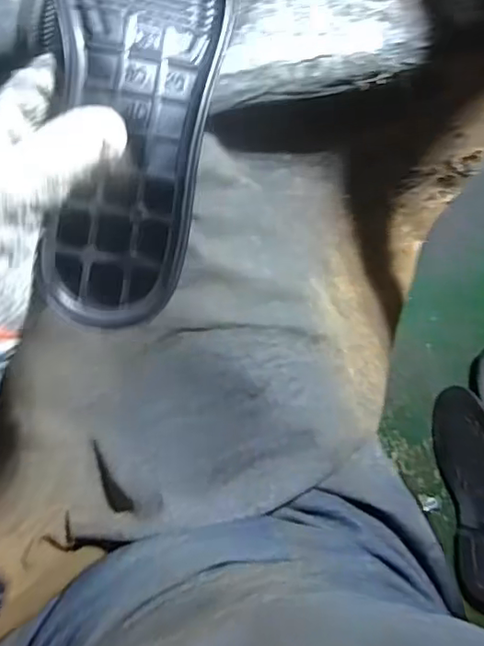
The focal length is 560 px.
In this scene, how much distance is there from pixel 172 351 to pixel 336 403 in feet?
0.44

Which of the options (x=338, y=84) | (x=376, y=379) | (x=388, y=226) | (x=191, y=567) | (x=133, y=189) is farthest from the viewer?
(x=388, y=226)

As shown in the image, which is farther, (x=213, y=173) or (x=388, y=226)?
(x=388, y=226)

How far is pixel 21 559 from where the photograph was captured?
0.44 metres

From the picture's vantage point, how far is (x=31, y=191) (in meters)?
0.23

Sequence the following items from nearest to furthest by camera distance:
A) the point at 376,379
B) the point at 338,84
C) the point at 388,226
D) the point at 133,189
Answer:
the point at 133,189 < the point at 338,84 < the point at 376,379 < the point at 388,226

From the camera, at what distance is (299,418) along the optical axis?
0.45m

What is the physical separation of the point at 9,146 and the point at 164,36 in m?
0.10

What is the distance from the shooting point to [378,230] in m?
0.63

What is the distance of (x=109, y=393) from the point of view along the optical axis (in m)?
0.51

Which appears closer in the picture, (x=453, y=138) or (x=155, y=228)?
(x=155, y=228)

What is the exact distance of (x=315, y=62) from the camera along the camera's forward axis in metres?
0.43

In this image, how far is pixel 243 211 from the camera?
18.72 inches

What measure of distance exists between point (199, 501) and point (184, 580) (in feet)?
0.21

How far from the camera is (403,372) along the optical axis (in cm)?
101.2

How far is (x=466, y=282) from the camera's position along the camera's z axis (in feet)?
3.33

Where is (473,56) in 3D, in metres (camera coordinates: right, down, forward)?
(0.196, -0.227, 0.462)

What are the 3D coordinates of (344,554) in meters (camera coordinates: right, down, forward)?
(0.064, 0.146, 0.430)

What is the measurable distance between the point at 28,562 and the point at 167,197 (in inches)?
12.51

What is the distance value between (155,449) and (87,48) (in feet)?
1.10

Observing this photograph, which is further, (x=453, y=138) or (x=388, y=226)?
(x=388, y=226)

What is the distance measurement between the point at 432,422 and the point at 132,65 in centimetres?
89.1

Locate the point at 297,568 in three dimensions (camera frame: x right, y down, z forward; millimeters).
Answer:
(31, 144, 397)
